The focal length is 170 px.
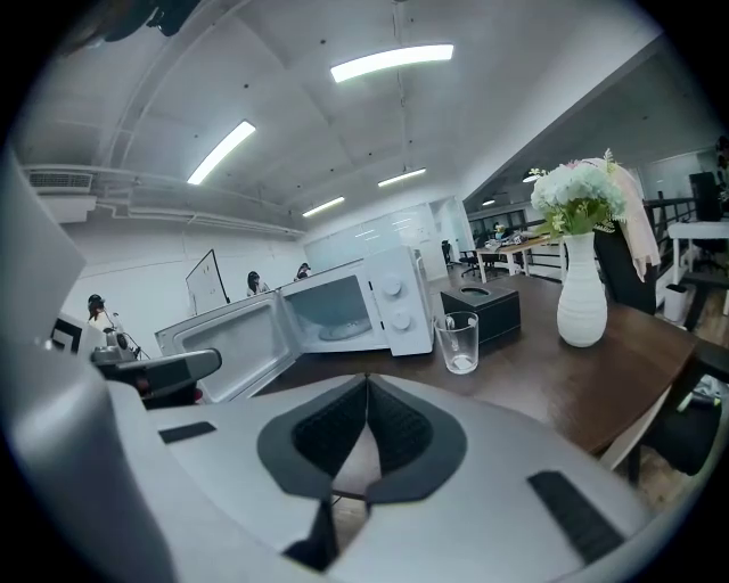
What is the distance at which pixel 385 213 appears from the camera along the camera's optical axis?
16.597ft

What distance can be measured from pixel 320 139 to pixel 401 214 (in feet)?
10.11

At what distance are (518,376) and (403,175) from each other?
465.7cm

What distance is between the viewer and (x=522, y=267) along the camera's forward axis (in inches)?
106.92

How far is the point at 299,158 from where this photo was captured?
3.16 meters

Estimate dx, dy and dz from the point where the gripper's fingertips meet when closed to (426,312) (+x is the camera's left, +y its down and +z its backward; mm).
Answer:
(-138, -6, -258)

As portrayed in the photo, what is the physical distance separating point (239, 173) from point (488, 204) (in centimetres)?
715.8

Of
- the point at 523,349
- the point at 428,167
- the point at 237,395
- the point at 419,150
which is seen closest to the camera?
the point at 523,349

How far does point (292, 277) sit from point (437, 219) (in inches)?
193.25

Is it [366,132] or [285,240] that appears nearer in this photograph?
[366,132]

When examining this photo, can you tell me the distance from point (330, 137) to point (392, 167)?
7.207 feet

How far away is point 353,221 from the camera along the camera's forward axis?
207.76 inches

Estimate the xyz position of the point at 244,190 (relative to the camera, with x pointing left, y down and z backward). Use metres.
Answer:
(3.048, -2.496, -3.363)

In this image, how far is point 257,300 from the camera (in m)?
0.46

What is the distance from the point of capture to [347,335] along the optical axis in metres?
0.52

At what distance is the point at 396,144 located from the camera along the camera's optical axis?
11.535 ft

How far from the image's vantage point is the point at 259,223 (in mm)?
3675

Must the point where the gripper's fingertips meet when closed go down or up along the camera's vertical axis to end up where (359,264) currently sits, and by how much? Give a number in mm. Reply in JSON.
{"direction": "up", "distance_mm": 116}

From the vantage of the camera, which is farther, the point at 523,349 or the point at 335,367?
the point at 335,367

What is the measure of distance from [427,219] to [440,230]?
55.2cm

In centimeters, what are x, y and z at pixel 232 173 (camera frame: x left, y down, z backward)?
(286.2, -250.9, -267.0)

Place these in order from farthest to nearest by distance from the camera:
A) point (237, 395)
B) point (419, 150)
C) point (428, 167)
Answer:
point (428, 167) > point (419, 150) > point (237, 395)

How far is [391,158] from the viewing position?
4153 millimetres

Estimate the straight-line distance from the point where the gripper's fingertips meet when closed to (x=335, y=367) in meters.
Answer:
0.38

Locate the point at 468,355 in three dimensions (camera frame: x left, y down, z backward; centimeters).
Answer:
(-18.4, 11.7, -27.3)

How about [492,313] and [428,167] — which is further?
[428,167]

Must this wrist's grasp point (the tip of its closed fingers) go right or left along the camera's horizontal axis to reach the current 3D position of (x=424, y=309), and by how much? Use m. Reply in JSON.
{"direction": "right", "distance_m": 0.127}
